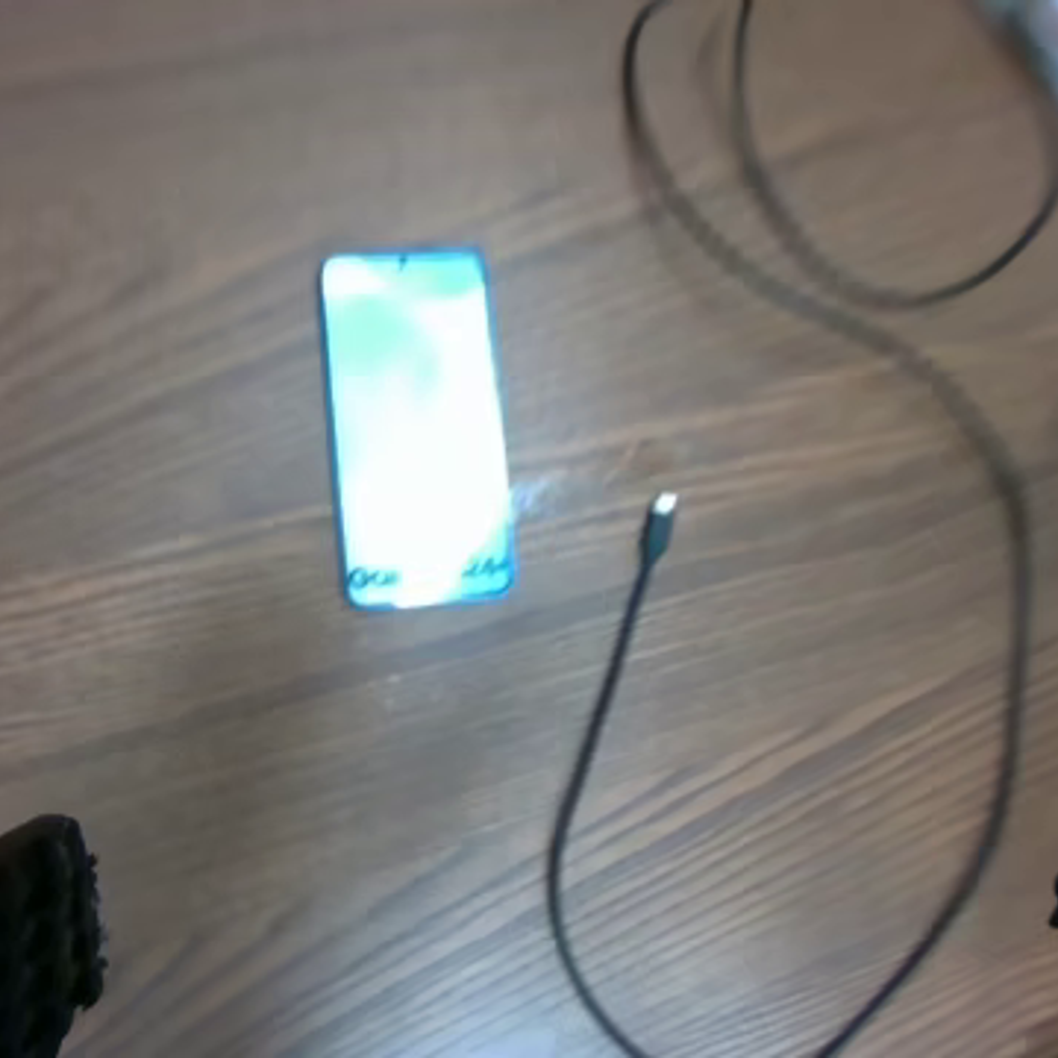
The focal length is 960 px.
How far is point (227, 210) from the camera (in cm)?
42.2
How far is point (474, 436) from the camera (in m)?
0.43
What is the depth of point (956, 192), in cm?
49.6
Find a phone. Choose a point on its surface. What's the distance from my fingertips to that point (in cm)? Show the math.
Where the fingertips would meet: at (548, 869), depth: about 9.5 cm
Phone: at (415, 407), depth: about 42.6 cm
Forward = object depth - fingertip depth = 42.6 - 9.5 = 33.1 cm
Right of the fingertips: about -6.3 cm
Down from the fingertips: about -8.9 cm
Total distance = sqrt(forward^2 + right^2 + down^2) = sqrt(33.1^2 + (-6.3)^2 + (-8.9)^2) = 34.8 cm
